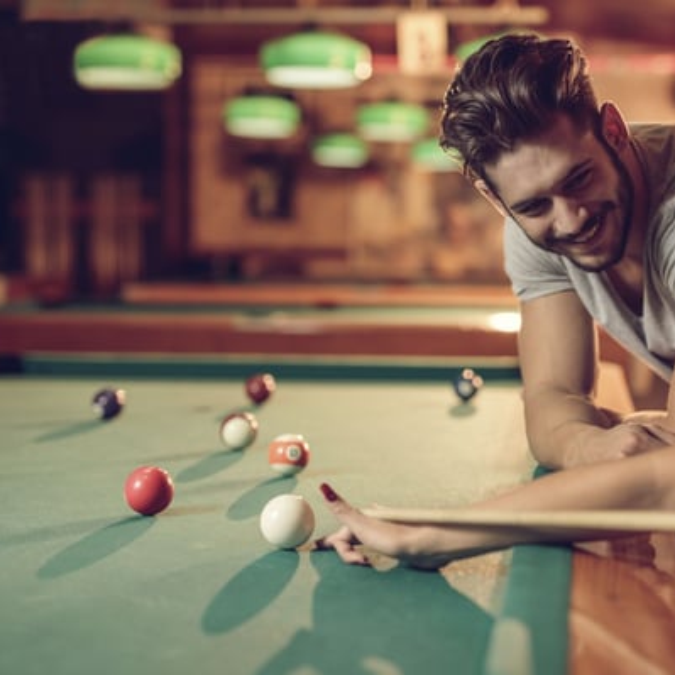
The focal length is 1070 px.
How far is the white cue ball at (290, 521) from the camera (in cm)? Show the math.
Endpoints: (259, 521), (315, 521)
Real span ≈ 7.4 cm
Span in pixels = 315 - 259 = 56 px
Distance = focal length · real span / span in pixels = 1070 · 7.4 / 56 = 141.4 cm
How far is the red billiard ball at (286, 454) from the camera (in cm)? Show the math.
Endpoints: (267, 454), (310, 454)
Real span ≈ 7.6 cm
Span in pixels = 310 - 267 = 43 px
Distance = focal length · real span / span in pixels = 1070 · 7.6 / 43 = 189.1 cm
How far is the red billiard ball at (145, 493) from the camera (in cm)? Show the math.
Endpoints: (149, 465), (149, 516)
Real span ≈ 7.6 cm
Span in pixels = 516 - 465 = 51 px
Distance = focal length · real span / span in pixels = 1070 · 7.6 / 51 = 159.5 cm
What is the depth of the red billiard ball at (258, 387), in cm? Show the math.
Endpoints: (259, 373), (259, 406)
Real span ≈ 8.5 cm
Span in pixels = 406 - 373 = 33 px
Distance = focal length · real span / span in pixels = 1070 · 8.5 / 33 = 275.6 cm
